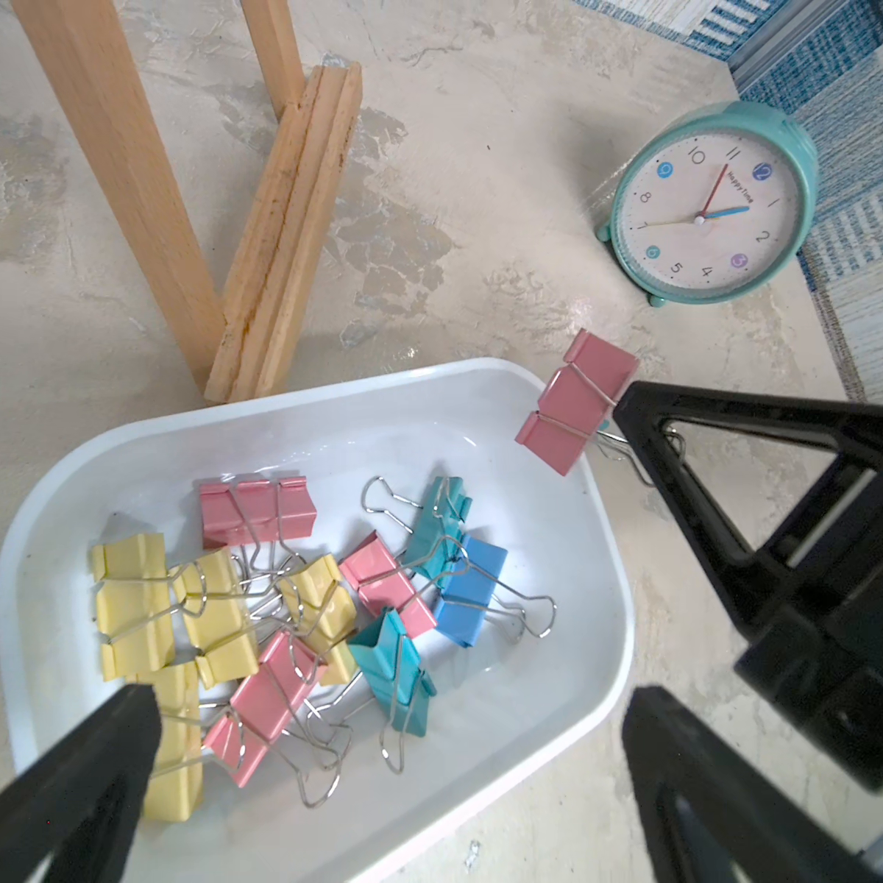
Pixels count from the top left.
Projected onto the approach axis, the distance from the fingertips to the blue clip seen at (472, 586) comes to 13.6 cm.
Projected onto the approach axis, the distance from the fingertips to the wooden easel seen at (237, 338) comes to 14.0 cm.
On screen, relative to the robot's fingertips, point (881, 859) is lower.
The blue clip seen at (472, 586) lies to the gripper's right.
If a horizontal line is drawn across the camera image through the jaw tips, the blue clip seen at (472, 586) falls above it.
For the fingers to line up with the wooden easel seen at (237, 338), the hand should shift 6.8 cm left.
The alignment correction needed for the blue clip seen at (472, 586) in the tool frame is 3.9 cm right and 10.0 cm down.
